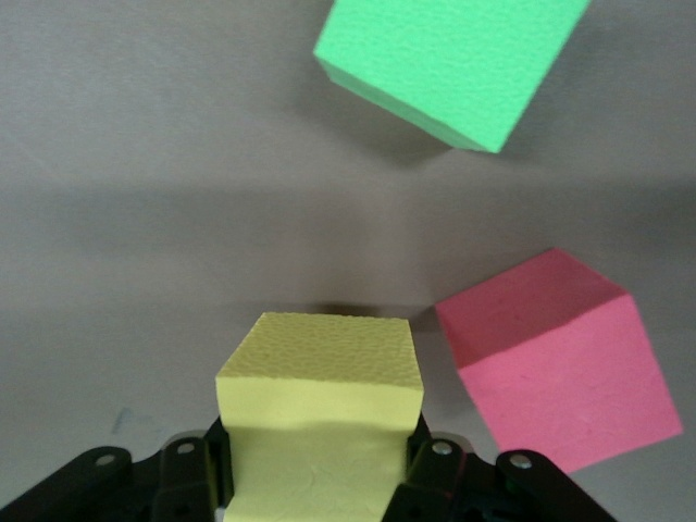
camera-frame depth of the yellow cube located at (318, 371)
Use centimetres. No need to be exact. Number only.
13
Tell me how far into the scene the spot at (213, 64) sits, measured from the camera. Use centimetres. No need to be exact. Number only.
17
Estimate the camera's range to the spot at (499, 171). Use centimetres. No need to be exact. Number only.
18
